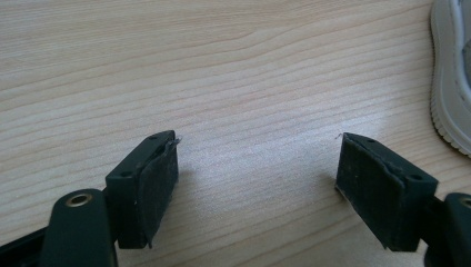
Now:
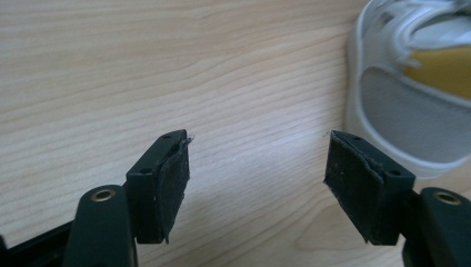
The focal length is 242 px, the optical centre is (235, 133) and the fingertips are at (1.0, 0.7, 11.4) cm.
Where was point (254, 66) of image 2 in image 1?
[319, 38]
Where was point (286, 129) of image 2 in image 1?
[357, 109]
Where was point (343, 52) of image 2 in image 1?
[426, 25]
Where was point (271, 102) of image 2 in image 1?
[339, 78]
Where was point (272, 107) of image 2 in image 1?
[341, 83]
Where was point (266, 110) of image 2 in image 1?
[332, 86]
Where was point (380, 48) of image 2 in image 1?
out of view
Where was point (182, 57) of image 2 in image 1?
[238, 26]
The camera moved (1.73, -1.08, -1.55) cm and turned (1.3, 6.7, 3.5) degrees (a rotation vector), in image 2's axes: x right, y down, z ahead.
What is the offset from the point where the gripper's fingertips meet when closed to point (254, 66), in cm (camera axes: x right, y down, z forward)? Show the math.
Same point in image 1: (319, 38)
Lens distortion: small
Without the rotation = (319, 38) rotated by (-1.3, -6.7, -3.5) degrees = (282, 43)
Disparity in x = 282 − 254 = 28 px
Pixels from centre = 282 − 235 = 47 px
Depth = (focal length × move right − pixels from centre × move ahead) ÷ disparity = (242 × 1.73 − 47 × (-1.55)) ÷ 28 = (418.66 − (-72.85)) ÷ 28 = 491.51 ÷ 28 = 17.6 cm
Right of the camera = (x − centre x) × depth ÷ focal length = (254 − 235) × 17.6 ÷ 242 = 1.4 cm
Down from the camera = (y − centre y) × depth ÷ focal length = (66 − 133) × 17.6 ÷ 242 = -4.9 cm
From the fingertips = (right, down, depth) − fingertips = (1.4, -4.9, 17.6) − (1.0, 0.7, 11.4) = (0.4, -5.6, 6.2) cm
Is that point where the fingertips would close? no
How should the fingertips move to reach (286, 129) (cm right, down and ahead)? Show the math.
Same point in image 1: (357, 109)
Lens distortion: small
Without the rotation = (357, 109) rotated by (-1.3, -6.7, -3.5) degrees = (322, 109)
Disparity in x = 322 − 286 = 36 px
Pixels from centre = 322 − 235 = 87 px
Depth = (focal length × move right − pixels from centre × move ahead) ÷ disparity = (242 × 1.73 − 87 × (-1.55)) ÷ 36 = (418.66 − (-134.85)) ÷ 36 = 553.51 ÷ 36 = 15.4 cm
Right of the camera = (x − centre x) × depth ÷ focal length = (286 − 235) × 15.4 ÷ 242 = 3.2 cm
Down from the camera = (y − centre y) × depth ÷ focal length = (129 − 133) × 15.4 ÷ 242 = -0.3 cm
From the fingertips = (right, down, depth) − fingertips = (3.2, -0.3, 15.4) − (1.0, 0.7, 11.4) = (2.2, -1.0, 4.0) cm
Is that point where the fingertips would close? no
